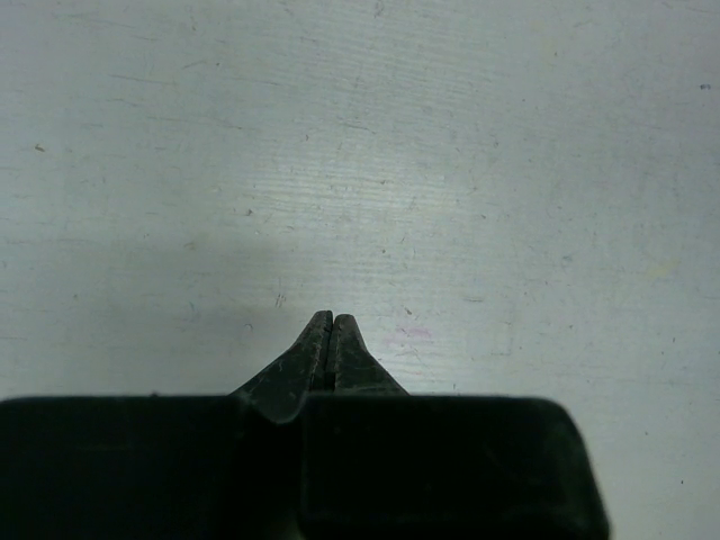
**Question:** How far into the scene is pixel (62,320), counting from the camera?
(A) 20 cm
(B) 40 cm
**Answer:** (A)

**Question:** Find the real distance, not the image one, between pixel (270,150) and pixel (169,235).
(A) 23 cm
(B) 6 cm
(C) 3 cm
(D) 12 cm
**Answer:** (B)

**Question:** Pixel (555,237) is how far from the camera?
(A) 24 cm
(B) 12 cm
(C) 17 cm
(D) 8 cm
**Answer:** (A)

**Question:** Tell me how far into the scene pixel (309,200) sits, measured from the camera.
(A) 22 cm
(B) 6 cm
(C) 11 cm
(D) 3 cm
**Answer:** (A)

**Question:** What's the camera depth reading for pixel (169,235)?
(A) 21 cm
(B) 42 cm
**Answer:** (A)

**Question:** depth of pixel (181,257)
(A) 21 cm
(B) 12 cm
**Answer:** (A)

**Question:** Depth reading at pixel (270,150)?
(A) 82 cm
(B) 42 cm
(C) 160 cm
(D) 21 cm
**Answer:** (D)

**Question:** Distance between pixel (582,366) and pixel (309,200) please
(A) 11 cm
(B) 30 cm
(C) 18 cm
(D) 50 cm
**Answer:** (C)

